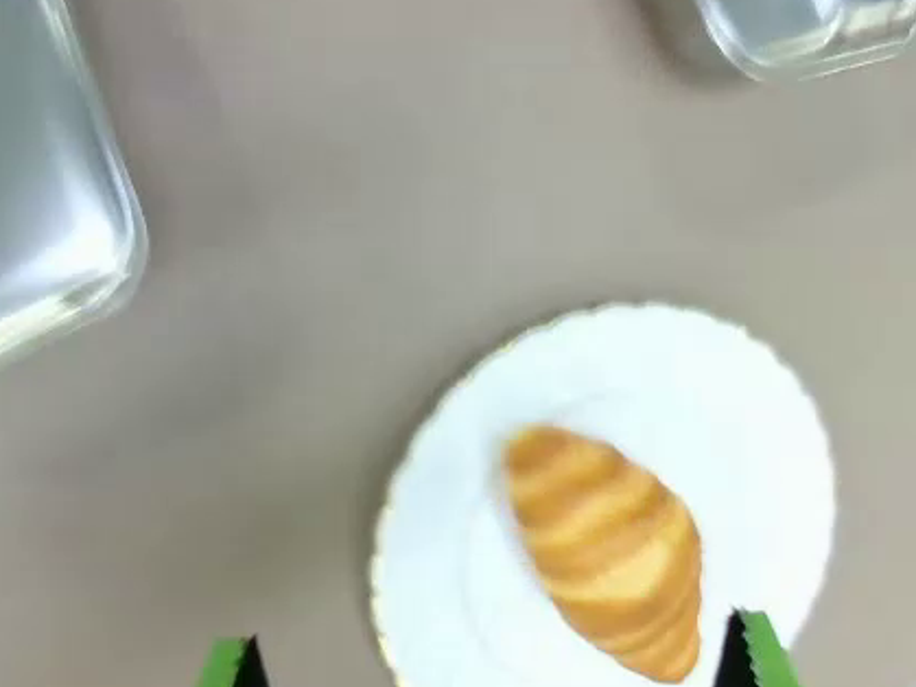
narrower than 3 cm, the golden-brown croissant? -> no
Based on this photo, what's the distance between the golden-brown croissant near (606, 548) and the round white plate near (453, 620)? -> around 7.3 cm
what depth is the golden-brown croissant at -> around 29.9 cm
